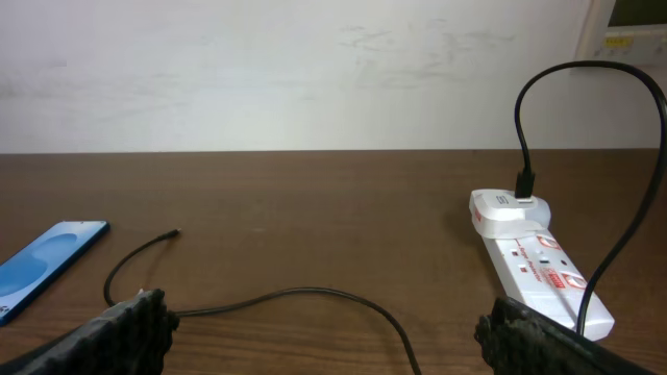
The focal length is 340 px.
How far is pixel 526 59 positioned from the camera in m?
0.53

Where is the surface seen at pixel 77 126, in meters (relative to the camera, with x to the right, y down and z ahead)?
(-0.494, -0.117, 0.655)

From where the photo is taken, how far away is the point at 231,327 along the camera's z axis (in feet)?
0.97

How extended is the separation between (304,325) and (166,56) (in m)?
0.51

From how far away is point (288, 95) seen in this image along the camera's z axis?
58.9cm

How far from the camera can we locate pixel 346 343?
10.93 inches

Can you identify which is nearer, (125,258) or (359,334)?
(359,334)

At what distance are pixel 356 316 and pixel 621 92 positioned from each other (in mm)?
571

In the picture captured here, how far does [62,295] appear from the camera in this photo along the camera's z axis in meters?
0.34

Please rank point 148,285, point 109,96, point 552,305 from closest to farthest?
point 552,305 < point 148,285 < point 109,96

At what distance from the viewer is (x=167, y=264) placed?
1.231 ft

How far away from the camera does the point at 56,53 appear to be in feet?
1.93

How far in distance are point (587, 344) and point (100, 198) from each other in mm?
603

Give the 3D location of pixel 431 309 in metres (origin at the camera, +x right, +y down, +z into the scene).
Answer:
(0.091, 0.111, 0.303)

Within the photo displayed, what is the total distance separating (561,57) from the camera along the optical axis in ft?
1.71

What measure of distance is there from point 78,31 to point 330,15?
0.43m

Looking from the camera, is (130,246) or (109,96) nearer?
(130,246)

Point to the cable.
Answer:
[303,290]
